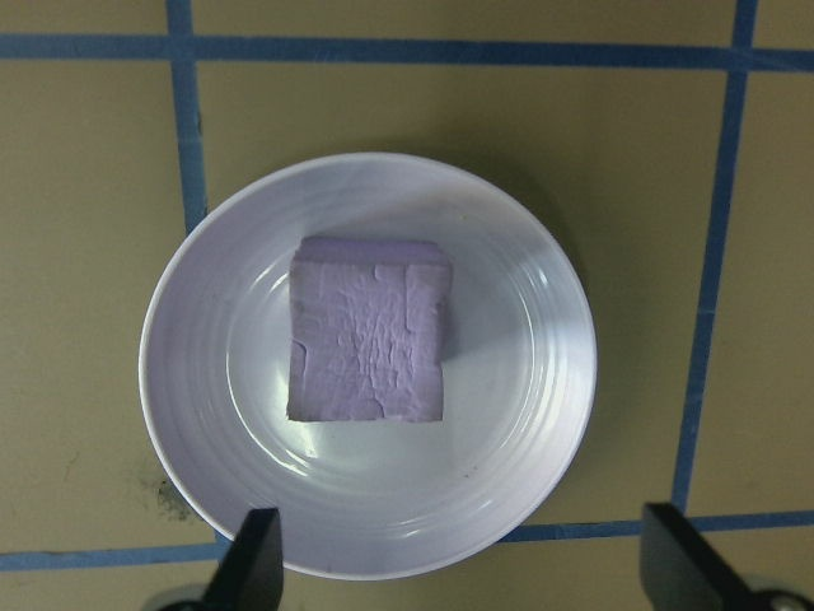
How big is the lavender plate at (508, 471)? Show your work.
Real size ≈ 19.9 cm
Edges: (140, 366), (595, 366)
Apparent size = 595 − 140 = 455 px
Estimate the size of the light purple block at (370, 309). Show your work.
Real size ≈ 7.6 cm
Edges: (369, 421), (371, 241)
Apparent size = √((371 − 369)² + (421 − 241)²) = 180 px
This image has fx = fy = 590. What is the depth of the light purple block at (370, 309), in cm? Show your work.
Distance from the camera = focal length × real size / apparent size = 590 × 7.6 / 180 = 24.9 cm
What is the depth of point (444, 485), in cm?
29.8
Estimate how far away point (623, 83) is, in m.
0.260
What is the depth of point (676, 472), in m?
0.315
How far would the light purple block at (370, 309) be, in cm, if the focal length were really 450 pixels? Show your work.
Distance from the camera = focal length × real size / apparent size = 450 × 7.6 / 180 = 19.0 cm
